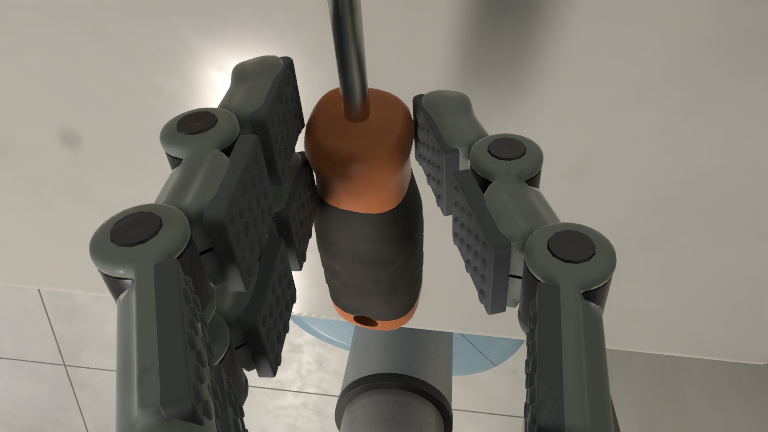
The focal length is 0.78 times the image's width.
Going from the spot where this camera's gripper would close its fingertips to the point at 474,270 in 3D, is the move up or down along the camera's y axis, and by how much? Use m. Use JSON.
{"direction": "down", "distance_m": 0.027}

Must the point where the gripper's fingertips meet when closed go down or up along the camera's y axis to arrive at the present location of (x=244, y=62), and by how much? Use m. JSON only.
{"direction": "up", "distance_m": 0.018}

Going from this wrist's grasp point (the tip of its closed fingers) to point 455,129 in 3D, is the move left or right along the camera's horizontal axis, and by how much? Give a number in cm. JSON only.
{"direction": "right", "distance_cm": 2.1}

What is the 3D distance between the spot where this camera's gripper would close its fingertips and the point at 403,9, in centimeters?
13.2

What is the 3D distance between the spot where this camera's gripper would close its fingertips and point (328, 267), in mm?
52

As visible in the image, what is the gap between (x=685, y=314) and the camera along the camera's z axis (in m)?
0.323

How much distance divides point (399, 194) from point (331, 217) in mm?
20

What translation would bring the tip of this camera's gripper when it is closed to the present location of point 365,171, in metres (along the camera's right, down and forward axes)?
(0.001, 0.006, -0.006)

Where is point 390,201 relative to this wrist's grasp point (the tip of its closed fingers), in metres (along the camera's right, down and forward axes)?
(0.007, 0.012, 0.008)

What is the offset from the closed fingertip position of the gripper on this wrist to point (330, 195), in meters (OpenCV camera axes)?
(-0.008, 0.011, 0.009)

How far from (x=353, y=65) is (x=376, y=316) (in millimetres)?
101

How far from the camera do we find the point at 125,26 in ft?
0.893

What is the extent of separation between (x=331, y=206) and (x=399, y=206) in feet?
0.058

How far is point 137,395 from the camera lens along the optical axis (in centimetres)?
7.1

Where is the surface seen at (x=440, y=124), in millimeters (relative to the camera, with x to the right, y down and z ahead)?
(12, -20, 133)

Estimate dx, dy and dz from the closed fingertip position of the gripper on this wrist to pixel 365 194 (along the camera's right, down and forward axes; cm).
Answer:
(0.1, 1.1, 0.4)

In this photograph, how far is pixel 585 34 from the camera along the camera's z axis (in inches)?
9.93

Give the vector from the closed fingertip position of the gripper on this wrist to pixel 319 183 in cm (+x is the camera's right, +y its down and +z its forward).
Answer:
(-1.1, 0.8, 0.9)

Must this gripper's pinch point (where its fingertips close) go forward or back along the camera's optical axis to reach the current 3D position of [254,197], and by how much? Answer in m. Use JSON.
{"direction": "back", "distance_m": 0.037}

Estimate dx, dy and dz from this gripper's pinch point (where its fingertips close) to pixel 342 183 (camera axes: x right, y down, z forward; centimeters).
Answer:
(-0.5, 0.8, 0.1)
